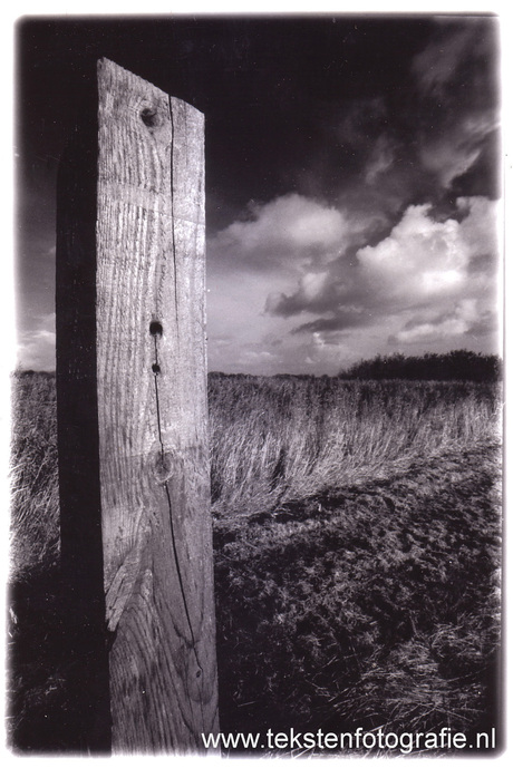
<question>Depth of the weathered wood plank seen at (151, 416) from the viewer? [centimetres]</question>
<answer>74.3 centimetres</answer>
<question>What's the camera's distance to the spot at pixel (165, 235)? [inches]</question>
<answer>29.7 inches</answer>
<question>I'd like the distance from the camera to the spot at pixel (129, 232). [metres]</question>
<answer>0.715 metres</answer>
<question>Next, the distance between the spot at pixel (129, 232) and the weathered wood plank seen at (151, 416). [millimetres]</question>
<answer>270 millimetres</answer>
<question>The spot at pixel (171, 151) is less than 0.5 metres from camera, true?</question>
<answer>No</answer>
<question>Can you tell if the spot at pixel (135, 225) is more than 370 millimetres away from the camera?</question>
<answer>Yes</answer>
